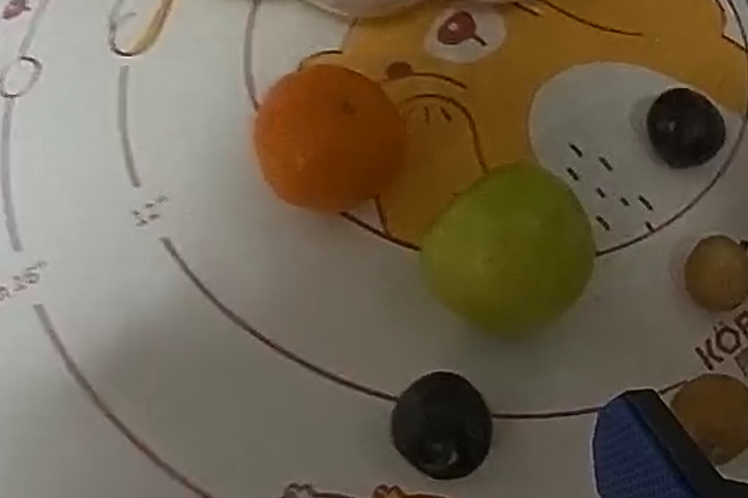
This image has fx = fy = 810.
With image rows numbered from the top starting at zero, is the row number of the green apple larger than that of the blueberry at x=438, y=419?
no

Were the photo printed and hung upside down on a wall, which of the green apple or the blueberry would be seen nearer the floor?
the green apple

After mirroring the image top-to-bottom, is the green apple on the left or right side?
right

